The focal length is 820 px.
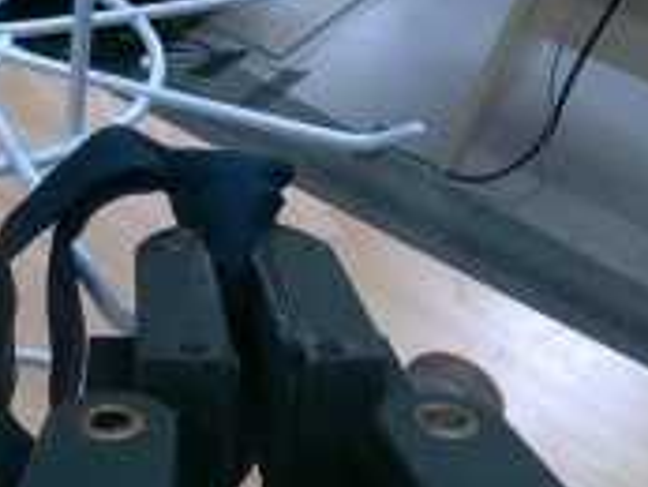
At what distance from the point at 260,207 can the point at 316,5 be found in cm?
205.5

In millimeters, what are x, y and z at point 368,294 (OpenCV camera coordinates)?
(21, 27, 441)

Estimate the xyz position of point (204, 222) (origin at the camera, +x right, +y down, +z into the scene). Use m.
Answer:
(-0.017, -0.003, 0.113)

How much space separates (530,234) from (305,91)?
0.550m

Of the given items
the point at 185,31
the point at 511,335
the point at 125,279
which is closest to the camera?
the point at 125,279

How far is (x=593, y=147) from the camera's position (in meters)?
1.902

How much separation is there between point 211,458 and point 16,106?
0.448 metres

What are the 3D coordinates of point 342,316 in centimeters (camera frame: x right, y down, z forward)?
(0.2, 0.8, 8.7)

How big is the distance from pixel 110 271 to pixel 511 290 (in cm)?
118.8

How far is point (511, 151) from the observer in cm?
178.0

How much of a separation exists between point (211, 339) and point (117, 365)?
14 mm

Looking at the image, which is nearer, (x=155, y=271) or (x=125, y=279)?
(x=155, y=271)

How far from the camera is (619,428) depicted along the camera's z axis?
0.423 metres

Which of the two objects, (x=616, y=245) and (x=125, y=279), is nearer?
(x=125, y=279)

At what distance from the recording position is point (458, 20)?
2189 millimetres

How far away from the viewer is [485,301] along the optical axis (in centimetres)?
46.4

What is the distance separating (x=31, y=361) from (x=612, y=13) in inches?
50.30

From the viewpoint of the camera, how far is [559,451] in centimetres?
40.2

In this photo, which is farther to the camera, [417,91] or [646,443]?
[417,91]

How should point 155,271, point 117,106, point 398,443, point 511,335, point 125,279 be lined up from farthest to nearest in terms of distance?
point 117,106 > point 511,335 > point 125,279 > point 155,271 > point 398,443

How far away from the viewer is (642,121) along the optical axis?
2.028m

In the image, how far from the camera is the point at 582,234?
5.470 feet

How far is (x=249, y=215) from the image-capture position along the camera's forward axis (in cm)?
11.3
